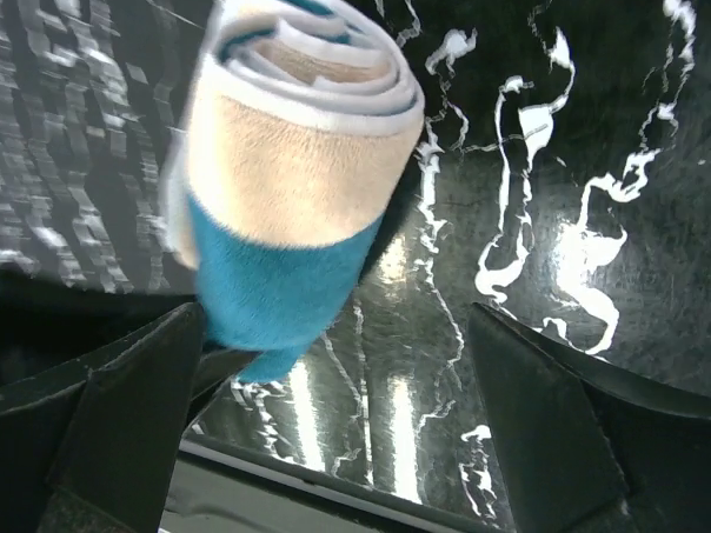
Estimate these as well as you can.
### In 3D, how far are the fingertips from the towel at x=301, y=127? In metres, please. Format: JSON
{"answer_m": 0.061}

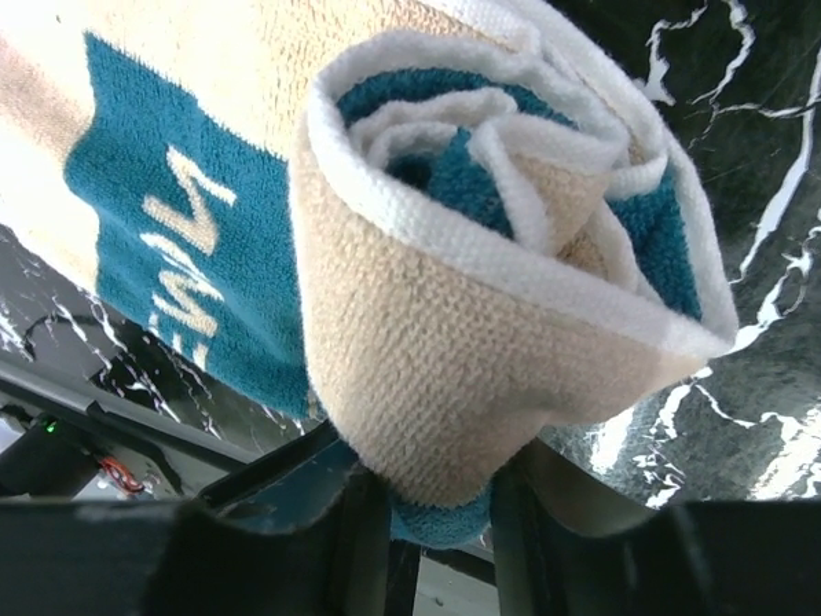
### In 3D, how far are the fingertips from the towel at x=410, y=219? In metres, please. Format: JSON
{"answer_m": 0.084}

